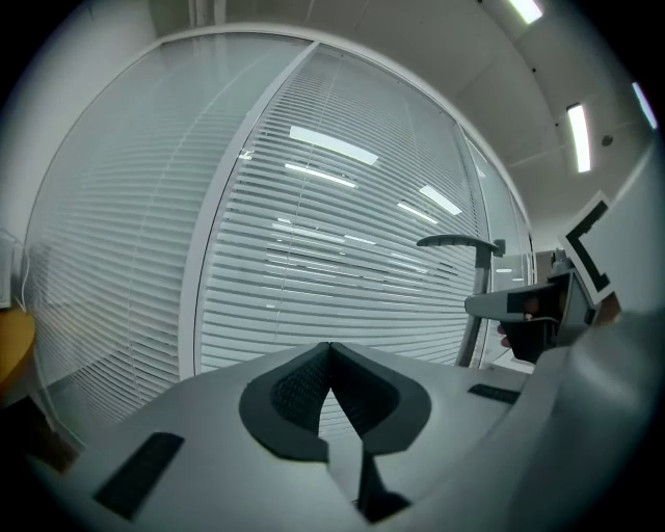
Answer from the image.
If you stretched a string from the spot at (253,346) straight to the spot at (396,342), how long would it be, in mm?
315 millimetres
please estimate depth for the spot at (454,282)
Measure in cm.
43.9 centimetres
